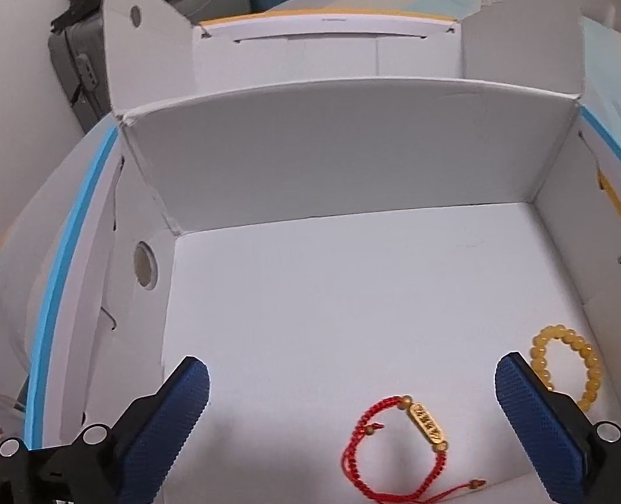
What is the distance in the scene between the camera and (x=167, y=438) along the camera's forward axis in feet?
0.269

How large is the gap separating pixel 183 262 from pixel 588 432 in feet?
0.911

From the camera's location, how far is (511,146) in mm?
239

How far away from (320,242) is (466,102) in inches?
5.94

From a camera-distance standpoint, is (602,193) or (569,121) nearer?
(602,193)

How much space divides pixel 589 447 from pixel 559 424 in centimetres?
1.1

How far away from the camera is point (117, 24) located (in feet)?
0.616

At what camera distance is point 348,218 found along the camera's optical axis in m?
0.291

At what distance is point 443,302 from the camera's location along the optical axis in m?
0.241

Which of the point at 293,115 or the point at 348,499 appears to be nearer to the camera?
the point at 348,499

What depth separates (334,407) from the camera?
8.10 inches

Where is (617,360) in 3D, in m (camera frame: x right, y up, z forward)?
(0.224, -0.080, 0.181)

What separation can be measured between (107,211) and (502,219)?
302 mm

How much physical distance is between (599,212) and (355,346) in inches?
8.13

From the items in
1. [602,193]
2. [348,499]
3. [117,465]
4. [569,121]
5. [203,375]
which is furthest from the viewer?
[569,121]

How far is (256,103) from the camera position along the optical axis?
0.673 ft

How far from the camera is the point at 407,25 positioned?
0.376 meters

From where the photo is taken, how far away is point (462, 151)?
0.801 feet

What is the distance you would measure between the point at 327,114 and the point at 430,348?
0.547ft

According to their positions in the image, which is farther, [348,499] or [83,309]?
[348,499]

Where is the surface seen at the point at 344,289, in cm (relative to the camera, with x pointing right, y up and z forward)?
(2.4, -2.7, 25.3)

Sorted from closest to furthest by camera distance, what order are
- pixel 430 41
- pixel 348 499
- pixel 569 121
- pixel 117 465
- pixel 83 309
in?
pixel 117 465
pixel 83 309
pixel 348 499
pixel 569 121
pixel 430 41

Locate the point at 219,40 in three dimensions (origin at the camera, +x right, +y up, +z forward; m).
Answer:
(-0.118, 0.259, 0.375)
